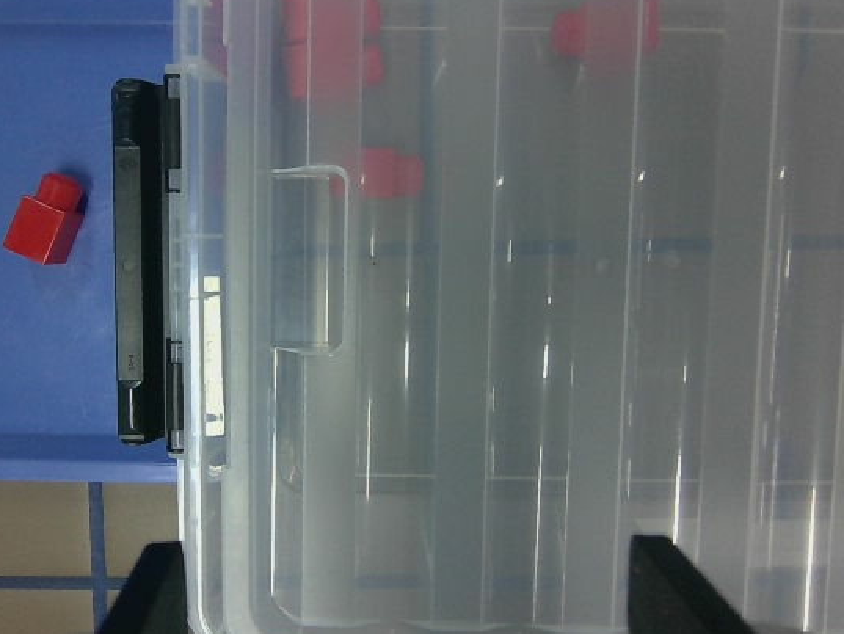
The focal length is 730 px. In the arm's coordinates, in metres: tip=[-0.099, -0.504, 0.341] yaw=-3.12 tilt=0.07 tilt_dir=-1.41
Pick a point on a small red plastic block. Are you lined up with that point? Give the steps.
Small red plastic block: at (47, 220)
Spot straight below the gripper: (374, 356)
Offset right in the image ≈ -0.207 m
Offset up in the image ≈ 0.097 m
Image right, in the arm's axes = (cos(yaw), sin(yaw)) = (cos(-3.12), sin(-3.12)) = (-1.000, -0.022)
Image up, in the arm's axes = (-sin(yaw), cos(yaw)) = (0.022, -1.000)
Move = offset right × image right + offset up × image up = -0.207 × (-1.000, -0.022) + 0.097 × (0.022, -1.000) = (0.209, -0.092) m
Target = tip + move = (-0.099, -0.504) + (0.209, -0.092) = (0.110, -0.596) m
Length of the move = √(0.209² + (-0.092)²) = 0.228 m
Lined up (within 0.02 m)? 0.228 ≥ 0.02, so no
